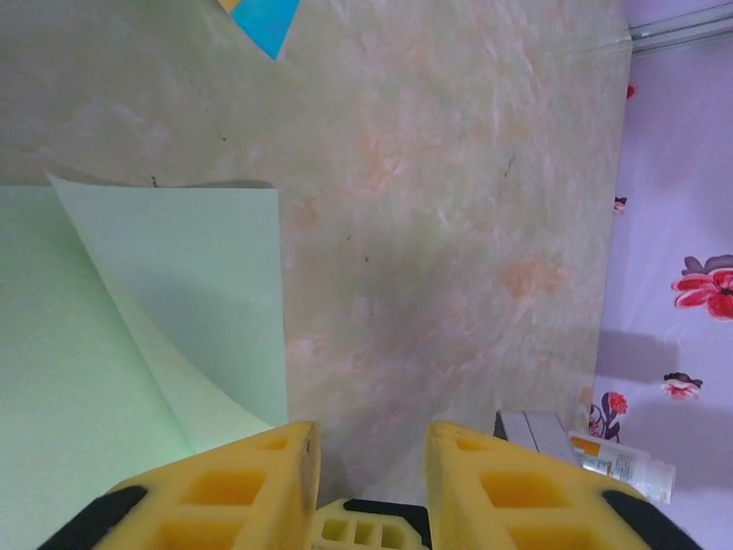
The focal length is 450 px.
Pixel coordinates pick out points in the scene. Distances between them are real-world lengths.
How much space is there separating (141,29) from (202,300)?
86mm

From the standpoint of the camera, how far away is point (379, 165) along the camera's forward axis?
0.736ft

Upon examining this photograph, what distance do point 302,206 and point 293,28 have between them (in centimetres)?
7.0

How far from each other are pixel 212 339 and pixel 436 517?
10.5cm

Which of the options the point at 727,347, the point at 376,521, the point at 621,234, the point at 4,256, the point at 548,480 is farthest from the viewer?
the point at 621,234

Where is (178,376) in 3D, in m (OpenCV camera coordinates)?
(-0.064, 0.034, 0.151)

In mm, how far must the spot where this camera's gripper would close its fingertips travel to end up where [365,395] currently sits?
139

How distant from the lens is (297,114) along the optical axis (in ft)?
0.60

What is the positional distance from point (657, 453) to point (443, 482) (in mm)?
691

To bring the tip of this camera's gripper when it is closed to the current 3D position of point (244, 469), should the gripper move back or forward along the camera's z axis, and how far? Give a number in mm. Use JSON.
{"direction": "back", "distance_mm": 24}

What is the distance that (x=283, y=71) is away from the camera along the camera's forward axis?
0.573 feet

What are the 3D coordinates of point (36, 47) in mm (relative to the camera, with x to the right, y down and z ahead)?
(-85, -58, 115)

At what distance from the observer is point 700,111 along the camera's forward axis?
620mm

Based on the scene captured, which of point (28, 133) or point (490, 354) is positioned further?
point (490, 354)

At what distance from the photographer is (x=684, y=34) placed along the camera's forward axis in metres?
0.63

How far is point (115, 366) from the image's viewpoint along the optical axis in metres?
0.14

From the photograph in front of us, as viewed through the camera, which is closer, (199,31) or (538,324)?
(199,31)

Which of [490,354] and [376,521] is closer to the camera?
[376,521]

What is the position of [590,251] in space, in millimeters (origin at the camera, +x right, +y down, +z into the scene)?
(275, -29, 549)

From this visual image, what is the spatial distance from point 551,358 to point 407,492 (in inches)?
10.24

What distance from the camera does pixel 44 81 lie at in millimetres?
116

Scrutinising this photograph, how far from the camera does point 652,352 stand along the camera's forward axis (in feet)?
2.05

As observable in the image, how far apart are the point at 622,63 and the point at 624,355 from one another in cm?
40.7

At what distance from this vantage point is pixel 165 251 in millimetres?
145

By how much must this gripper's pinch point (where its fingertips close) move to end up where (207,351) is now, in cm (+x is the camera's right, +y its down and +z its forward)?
(-5.7, -0.3, 6.4)

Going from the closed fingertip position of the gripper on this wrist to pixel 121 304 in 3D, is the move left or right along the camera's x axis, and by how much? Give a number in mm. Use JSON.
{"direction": "left", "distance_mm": 75}

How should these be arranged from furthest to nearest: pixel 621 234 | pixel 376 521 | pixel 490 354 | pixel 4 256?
pixel 621 234
pixel 490 354
pixel 376 521
pixel 4 256
